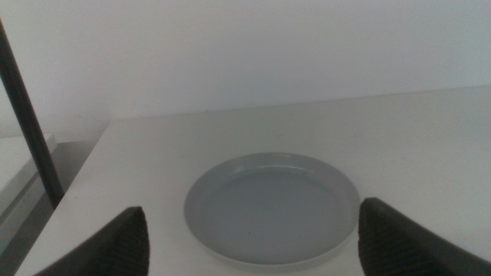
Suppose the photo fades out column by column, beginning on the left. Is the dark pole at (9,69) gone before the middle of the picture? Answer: yes
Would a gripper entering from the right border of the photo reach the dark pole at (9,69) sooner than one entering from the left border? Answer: no
